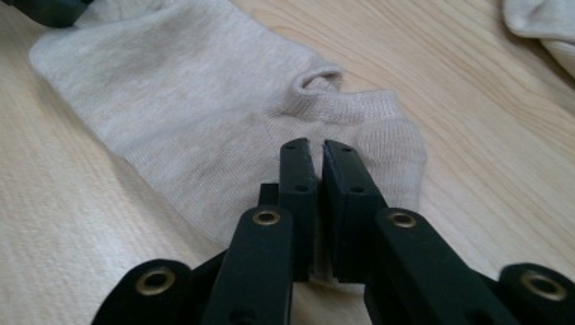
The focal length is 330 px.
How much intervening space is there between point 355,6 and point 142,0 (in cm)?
9.8

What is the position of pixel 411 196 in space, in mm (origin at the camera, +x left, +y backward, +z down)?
(-37, -99, 10)

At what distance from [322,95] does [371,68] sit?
4.7 centimetres

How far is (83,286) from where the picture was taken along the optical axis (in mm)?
97

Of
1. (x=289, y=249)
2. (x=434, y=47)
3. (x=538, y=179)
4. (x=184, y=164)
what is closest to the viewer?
(x=289, y=249)

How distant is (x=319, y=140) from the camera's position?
0.10 metres

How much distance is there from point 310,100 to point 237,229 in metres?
0.05

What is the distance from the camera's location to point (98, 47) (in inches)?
4.31

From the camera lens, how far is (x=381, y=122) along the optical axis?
107 mm

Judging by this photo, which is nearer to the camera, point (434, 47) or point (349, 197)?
point (349, 197)

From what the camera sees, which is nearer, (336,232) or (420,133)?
(336,232)

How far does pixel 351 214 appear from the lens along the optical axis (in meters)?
0.07

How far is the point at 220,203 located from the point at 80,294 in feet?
0.16

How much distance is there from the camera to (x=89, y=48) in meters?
0.11

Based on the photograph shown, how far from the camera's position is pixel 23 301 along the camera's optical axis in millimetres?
94

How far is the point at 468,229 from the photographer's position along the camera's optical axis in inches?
4.30

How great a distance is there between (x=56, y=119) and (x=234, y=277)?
0.357 ft

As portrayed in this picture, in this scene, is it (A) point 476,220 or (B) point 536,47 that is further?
(B) point 536,47

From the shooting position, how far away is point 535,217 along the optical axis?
0.368ft

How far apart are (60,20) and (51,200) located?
0.07 meters

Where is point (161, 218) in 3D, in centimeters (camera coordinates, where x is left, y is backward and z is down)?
(4.0, -10.4, 1.8)

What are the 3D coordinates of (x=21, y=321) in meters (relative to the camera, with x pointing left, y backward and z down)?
(0.074, -0.092, 0.044)

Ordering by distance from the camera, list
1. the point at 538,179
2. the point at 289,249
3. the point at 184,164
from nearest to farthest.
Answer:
1. the point at 289,249
2. the point at 184,164
3. the point at 538,179
